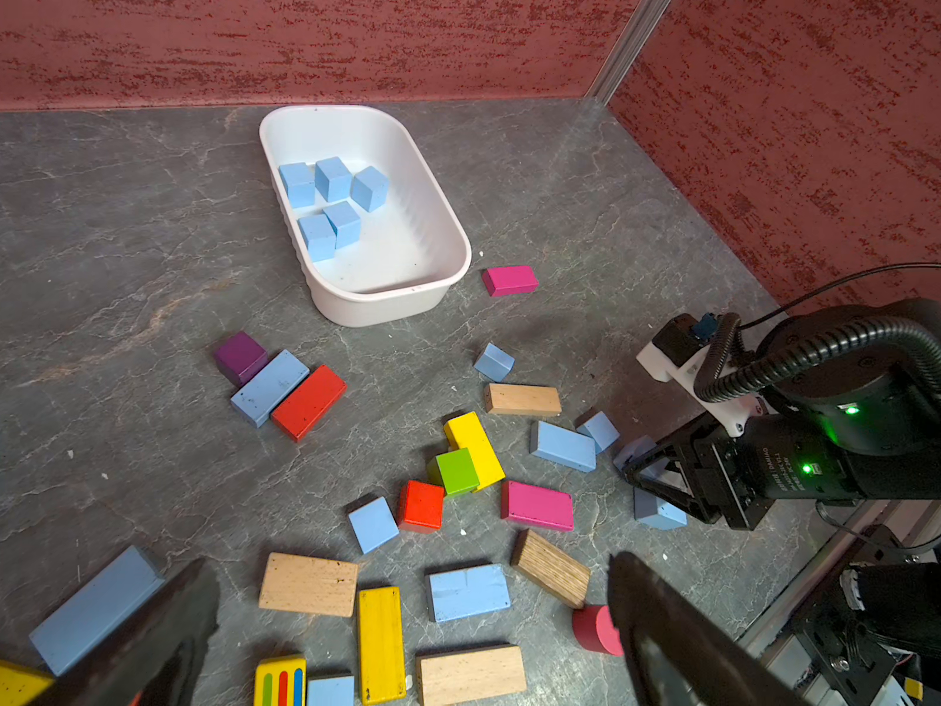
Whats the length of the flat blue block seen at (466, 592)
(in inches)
~2.3 in.
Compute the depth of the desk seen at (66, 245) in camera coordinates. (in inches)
~14.0 in.
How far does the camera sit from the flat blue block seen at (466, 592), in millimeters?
~293 mm.
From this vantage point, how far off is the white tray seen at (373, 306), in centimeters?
~34.5 cm.
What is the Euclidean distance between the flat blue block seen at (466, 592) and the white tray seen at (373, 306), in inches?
~8.8 in.
